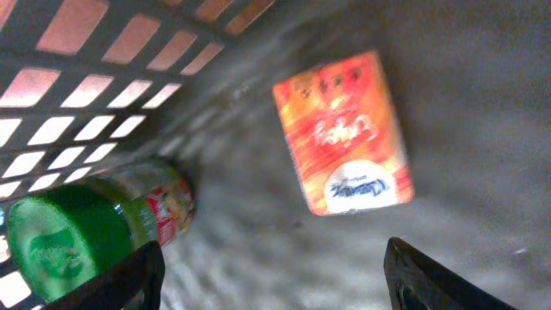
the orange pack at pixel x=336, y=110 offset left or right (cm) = 3.1 to the right
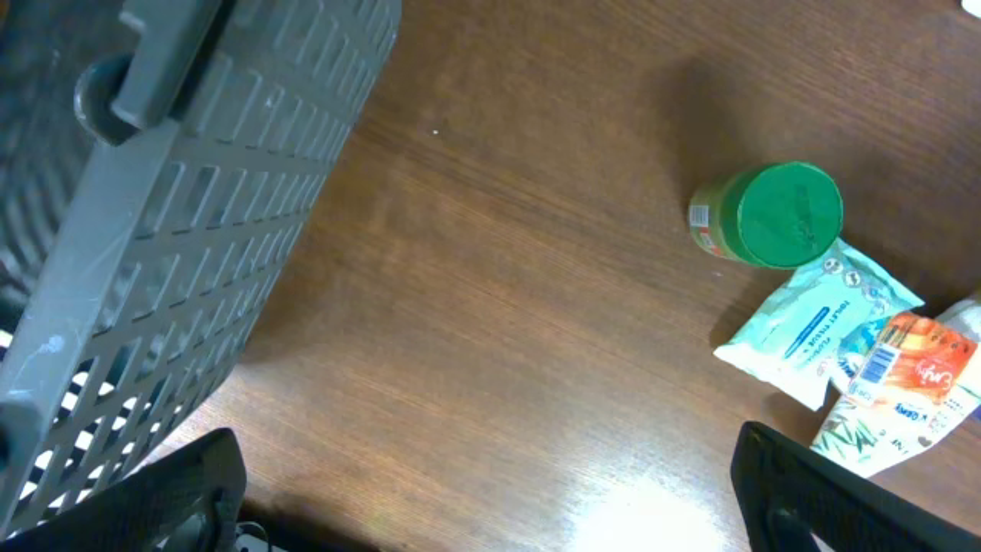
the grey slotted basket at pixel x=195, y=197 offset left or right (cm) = 10.5 to the left
